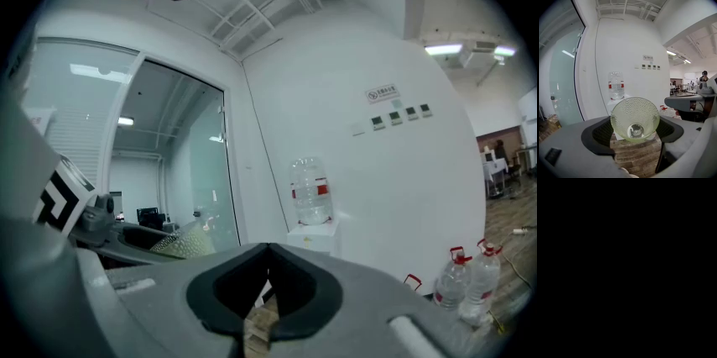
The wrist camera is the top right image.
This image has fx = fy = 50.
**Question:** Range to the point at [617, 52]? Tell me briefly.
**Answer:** 95.3 cm, roughly.

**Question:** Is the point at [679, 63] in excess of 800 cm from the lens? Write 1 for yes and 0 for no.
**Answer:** 0

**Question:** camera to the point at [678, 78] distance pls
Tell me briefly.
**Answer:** 408.5 cm, roughly.

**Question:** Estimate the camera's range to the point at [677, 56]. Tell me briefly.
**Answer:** 257.8 cm or so.

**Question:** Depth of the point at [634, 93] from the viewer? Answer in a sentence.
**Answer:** The point at [634, 93] sits about 109.8 cm away.

